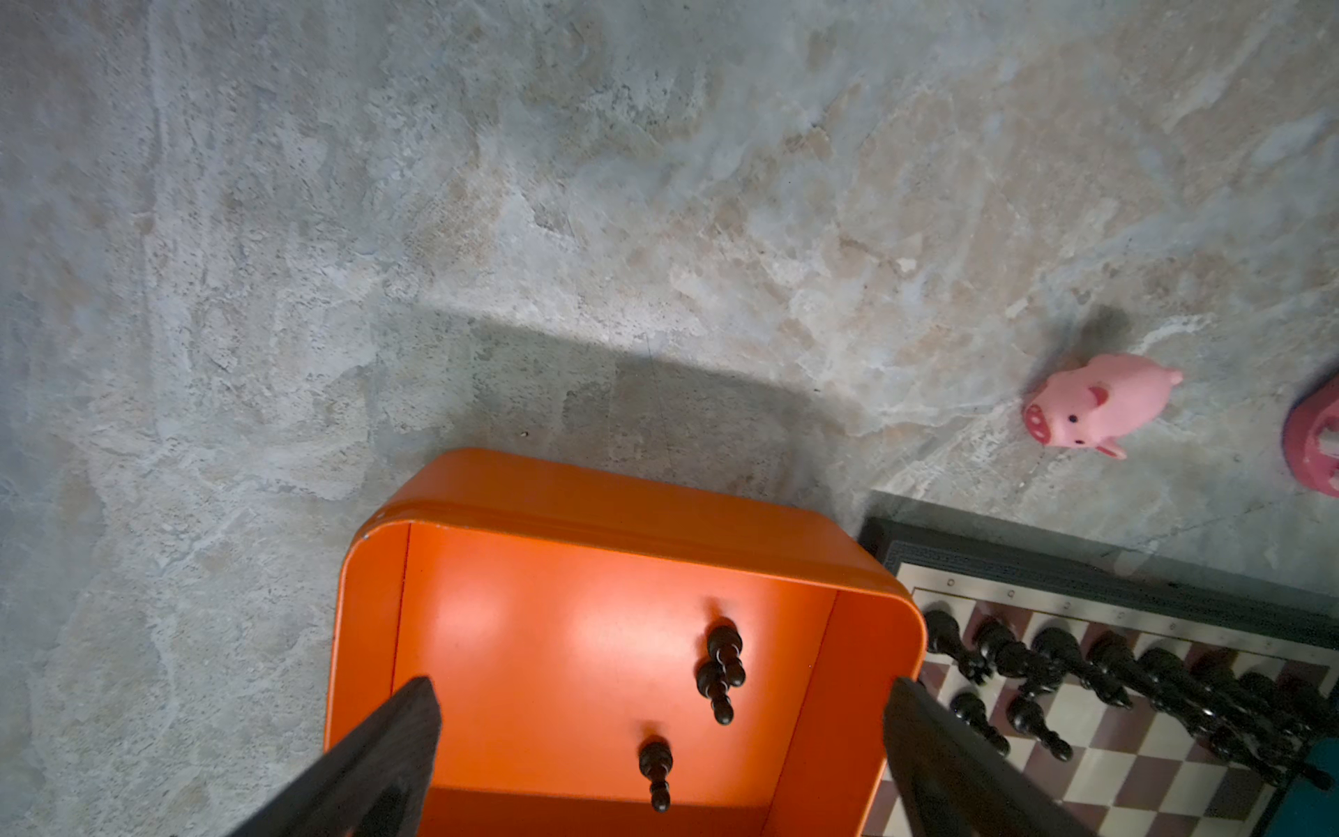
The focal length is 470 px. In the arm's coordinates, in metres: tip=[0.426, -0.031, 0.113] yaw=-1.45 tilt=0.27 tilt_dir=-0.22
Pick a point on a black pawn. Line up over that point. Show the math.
Black pawn: pixel (657, 762)
Where the gripper would land: (631, 505)
Gap right in the picture ~ 0.011 m
Gap up in the picture ~ -0.112 m
Picture right, in the arm's axes = (cos(yaw), sin(yaw)) = (cos(-1.45), sin(-1.45)) = (0.121, -0.993)
Picture up, in the arm's axes = (-sin(yaw), cos(yaw)) = (0.993, 0.121)
Move = gap right * picture right + gap up * picture up = 0.011 * (0.121, -0.993) + (-0.112) * (0.993, 0.121) = (-0.110, -0.024) m
Goal = tip + move = (0.426, -0.031) + (-0.110, -0.024) = (0.316, -0.055) m
Distance to move = sqrt((-0.110)**2 + (-0.024)**2) = 0.113 m
Lined up before moving (within 0.02 m)? 0.113 >= 0.02, so no
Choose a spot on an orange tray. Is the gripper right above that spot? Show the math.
Orange tray: pixel (537, 582)
Where the gripper would land: (631, 505)
Gap right in the picture ~ -0.039 m
Gap up in the picture ~ -0.030 m
Picture right, in the arm's axes = (cos(yaw), sin(yaw)) = (cos(-1.45), sin(-1.45)) = (0.121, -0.993)
Picture up, in the arm's axes = (-sin(yaw), cos(yaw)) = (0.993, 0.121)
Move = gap right * picture right + gap up * picture up = -0.039 * (0.121, -0.993) + (-0.030) * (0.993, 0.121) = (-0.035, 0.035) m
Goal = tip + move = (0.426, -0.031) + (-0.035, 0.035) = (0.391, 0.004) m
Distance to move = sqrt((-0.035)**2 + 0.035**2) = 0.049 m
Lined up (within 0.02 m)? 0.049 >= 0.02, so no
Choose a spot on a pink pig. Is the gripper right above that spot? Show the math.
Pink pig: pixel (1095, 402)
Where the gripper would land: (631, 505)
Gap right in the picture ~ 0.179 m
Gap up in the picture ~ 0.042 m
Picture right, in the arm's axes = (cos(yaw), sin(yaw)) = (cos(-1.45), sin(-1.45)) = (0.121, -0.993)
Picture up, in the arm's axes = (-sin(yaw), cos(yaw)) = (0.993, 0.121)
Move = gap right * picture right + gap up * picture up = 0.179 * (0.121, -0.993) + 0.042 * (0.993, 0.121) = (0.063, -0.173) m
Goal = tip + move = (0.426, -0.031) + (0.063, -0.173) = (0.489, -0.204) m
Distance to move = sqrt(0.063**2 + (-0.173)**2) = 0.184 m
Lined up (within 0.02 m)? 0.184 >= 0.02, so no
